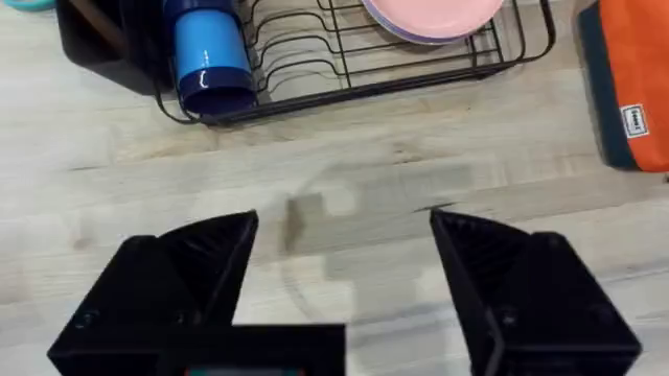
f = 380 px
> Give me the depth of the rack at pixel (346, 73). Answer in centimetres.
46.1 centimetres
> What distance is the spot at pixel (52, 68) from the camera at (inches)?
17.2 inches
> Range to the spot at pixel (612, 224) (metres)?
0.477 metres
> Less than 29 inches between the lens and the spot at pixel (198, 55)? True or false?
true
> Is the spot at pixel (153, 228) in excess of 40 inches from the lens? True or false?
false
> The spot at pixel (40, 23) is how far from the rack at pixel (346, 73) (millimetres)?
358 millimetres
